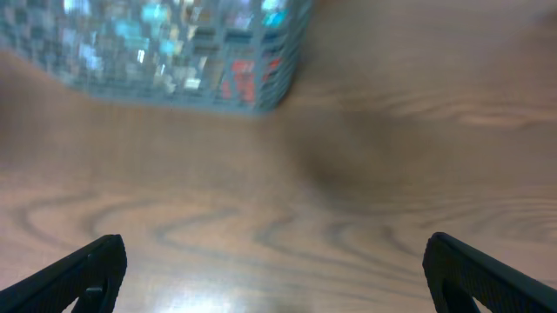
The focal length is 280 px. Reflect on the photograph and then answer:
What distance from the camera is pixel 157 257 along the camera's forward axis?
0.366 m

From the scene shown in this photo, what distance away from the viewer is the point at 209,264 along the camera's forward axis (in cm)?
36.4

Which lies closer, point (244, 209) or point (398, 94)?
point (244, 209)

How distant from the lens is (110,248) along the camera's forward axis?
87 mm

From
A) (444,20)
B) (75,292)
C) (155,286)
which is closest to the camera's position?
(75,292)

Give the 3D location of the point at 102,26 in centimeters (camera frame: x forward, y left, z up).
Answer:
(26.6, 16.6, 12.3)

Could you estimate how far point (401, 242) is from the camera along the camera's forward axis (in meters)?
0.380

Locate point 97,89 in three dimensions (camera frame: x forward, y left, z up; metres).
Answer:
(0.400, 0.254, 0.094)

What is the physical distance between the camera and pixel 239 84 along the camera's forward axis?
35.2 centimetres

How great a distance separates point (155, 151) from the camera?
1.380 ft

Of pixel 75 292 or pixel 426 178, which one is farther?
pixel 426 178

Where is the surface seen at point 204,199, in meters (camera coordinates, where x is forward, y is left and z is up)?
(0.396, 0.099, -0.062)

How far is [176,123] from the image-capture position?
0.438 m

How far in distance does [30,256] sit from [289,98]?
0.419 m

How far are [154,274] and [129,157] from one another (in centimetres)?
17.1

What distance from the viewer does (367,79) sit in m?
0.478

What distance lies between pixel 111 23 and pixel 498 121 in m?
0.551

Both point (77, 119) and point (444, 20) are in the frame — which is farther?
point (444, 20)

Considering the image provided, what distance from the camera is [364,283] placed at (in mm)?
360

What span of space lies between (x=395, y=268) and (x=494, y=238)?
149mm

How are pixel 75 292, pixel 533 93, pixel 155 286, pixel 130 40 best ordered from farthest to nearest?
pixel 533 93, pixel 155 286, pixel 130 40, pixel 75 292

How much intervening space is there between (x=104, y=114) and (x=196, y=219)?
0.751 feet

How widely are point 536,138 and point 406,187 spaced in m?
0.236
